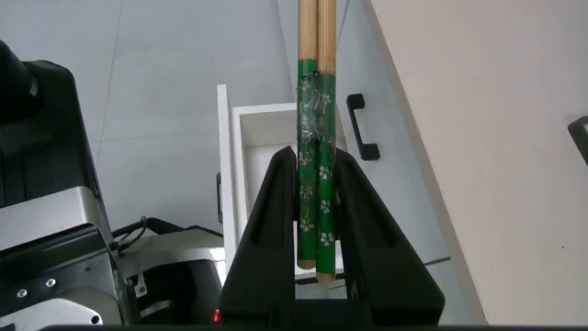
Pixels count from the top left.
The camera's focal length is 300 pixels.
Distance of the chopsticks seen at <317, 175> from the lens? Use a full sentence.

The depth of the chopsticks seen at <317, 175> is 11.0 centimetres.

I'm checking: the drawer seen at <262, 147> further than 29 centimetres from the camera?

yes

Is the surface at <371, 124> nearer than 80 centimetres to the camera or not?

yes

